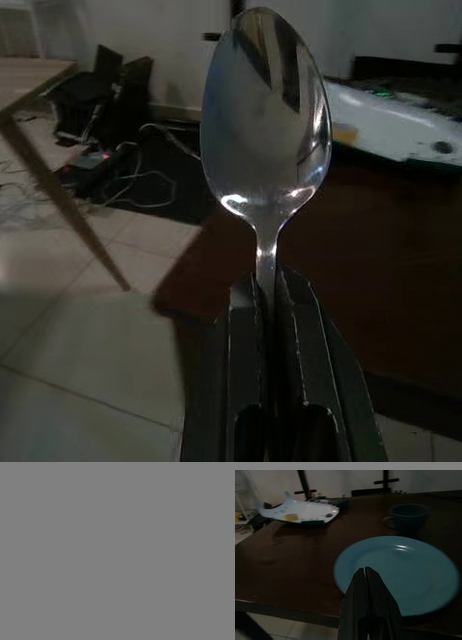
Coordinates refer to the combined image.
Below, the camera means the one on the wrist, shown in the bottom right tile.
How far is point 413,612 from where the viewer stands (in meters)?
0.188

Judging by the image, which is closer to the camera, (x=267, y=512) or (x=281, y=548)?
(x=281, y=548)

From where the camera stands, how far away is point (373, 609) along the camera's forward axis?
0.068 metres

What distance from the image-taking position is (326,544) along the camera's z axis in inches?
14.75

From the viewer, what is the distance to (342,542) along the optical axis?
375 mm

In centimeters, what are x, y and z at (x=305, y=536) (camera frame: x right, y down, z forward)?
(-12.7, -5.1, 43.2)

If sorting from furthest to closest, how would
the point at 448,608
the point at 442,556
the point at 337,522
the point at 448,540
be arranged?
the point at 337,522 > the point at 448,540 > the point at 442,556 > the point at 448,608

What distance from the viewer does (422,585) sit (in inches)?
8.97

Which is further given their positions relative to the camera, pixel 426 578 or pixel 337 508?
pixel 337 508

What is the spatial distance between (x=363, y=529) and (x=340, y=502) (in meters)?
0.208

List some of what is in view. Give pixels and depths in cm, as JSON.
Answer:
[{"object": "plate", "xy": [402, 573], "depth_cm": 25.4}]

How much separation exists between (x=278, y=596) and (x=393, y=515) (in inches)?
11.42

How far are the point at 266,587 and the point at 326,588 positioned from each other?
0.119 metres

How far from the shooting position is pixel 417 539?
0.343m

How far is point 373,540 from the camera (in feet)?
1.076

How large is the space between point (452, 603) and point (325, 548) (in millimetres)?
266

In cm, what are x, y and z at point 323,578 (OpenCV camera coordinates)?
(-4.6, 4.7, 27.0)

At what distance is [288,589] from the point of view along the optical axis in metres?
0.262
